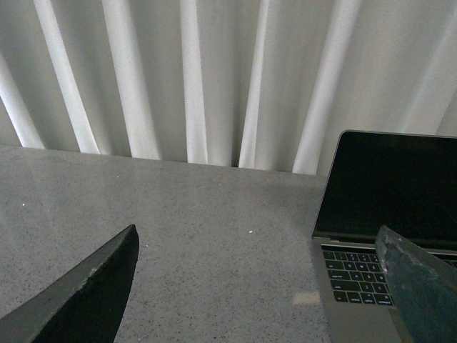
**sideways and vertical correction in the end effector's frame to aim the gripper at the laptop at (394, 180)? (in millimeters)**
Right by 234 millimeters / down by 142 millimeters

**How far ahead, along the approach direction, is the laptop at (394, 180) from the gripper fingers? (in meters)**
0.275 meters

